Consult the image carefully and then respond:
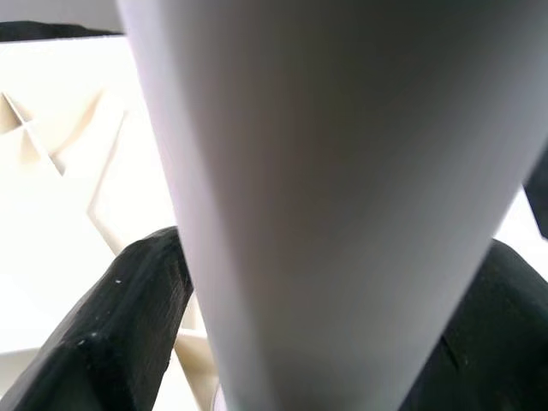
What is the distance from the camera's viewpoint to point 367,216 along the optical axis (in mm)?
48

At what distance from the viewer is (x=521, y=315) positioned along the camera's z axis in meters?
0.060

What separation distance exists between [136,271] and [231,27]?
47mm

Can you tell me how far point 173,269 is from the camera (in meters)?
0.073

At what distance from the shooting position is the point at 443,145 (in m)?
0.046

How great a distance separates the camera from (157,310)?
0.066 metres

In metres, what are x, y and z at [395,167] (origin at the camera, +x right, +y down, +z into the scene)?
(0.016, -0.005, 0.045)

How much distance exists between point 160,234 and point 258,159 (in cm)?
4.3

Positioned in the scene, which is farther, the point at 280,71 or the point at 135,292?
the point at 135,292

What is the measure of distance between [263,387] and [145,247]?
36mm

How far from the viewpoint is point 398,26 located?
37mm

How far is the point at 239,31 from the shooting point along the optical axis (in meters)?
0.038

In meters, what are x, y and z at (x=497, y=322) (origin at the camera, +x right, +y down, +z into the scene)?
(0.041, 0.022, 0.063)

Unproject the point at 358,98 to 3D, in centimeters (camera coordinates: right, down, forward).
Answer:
(1.0, -1.2, 4.1)

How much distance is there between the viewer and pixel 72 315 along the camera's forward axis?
0.199ft

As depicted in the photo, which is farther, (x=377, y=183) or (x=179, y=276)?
(x=179, y=276)

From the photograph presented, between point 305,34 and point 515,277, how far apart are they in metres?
0.059

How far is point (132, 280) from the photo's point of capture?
0.064 metres

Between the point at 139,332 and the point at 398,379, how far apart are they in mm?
49
